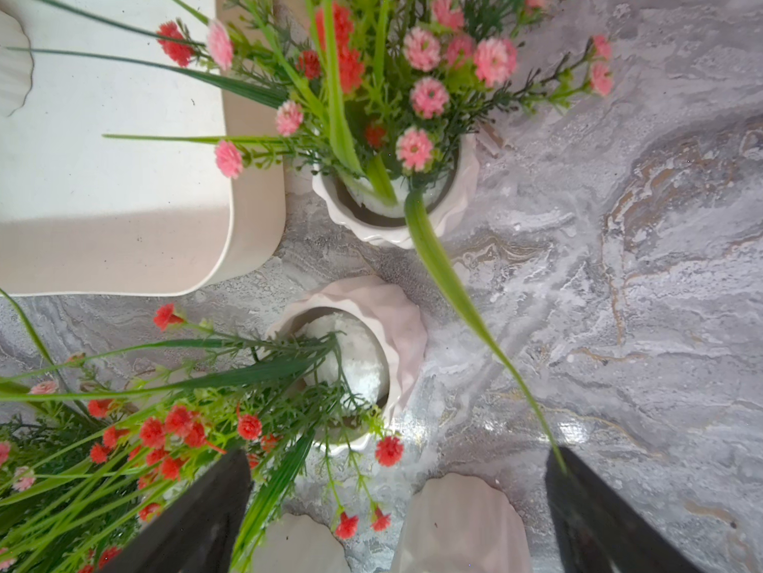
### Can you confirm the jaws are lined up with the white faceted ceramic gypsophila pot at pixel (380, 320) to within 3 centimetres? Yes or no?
Yes.

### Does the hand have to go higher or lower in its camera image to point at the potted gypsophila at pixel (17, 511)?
down

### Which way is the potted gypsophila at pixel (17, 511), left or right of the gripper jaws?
left

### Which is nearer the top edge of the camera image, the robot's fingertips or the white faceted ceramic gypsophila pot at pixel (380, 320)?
The white faceted ceramic gypsophila pot at pixel (380, 320).

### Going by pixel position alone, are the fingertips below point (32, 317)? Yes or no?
Yes.

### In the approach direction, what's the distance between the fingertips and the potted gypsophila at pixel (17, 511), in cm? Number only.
3.3

